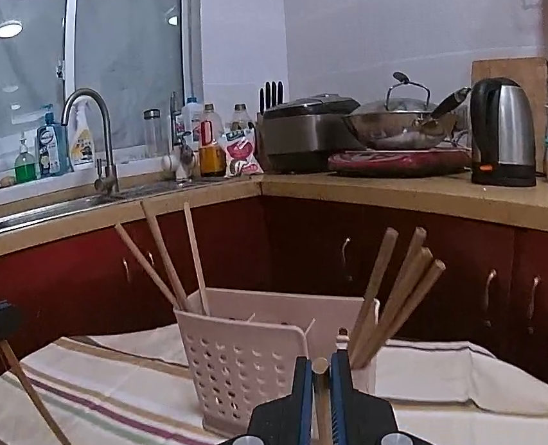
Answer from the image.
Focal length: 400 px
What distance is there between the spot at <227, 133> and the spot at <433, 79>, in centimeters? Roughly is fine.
about 75 cm

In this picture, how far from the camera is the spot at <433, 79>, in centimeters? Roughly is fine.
about 120 cm

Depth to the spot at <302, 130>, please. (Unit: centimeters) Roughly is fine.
about 116 cm

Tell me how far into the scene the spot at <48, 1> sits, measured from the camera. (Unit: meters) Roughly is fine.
about 1.30 m

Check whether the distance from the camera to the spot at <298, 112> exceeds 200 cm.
no

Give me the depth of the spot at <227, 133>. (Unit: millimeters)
about 1405 mm

